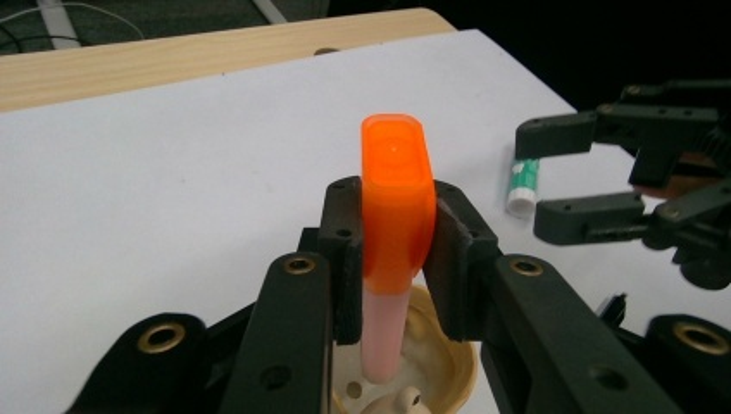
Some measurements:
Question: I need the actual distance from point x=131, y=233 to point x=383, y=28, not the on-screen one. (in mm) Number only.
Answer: 431

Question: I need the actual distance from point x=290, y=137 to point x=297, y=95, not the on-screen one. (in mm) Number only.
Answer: 59

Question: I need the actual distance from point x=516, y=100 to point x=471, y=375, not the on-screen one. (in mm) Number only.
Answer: 392

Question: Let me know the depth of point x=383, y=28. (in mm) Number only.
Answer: 530

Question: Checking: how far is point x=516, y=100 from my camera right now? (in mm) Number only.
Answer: 470

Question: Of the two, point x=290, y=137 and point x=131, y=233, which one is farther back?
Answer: point x=290, y=137

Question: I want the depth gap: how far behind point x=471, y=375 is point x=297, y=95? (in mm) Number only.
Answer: 198

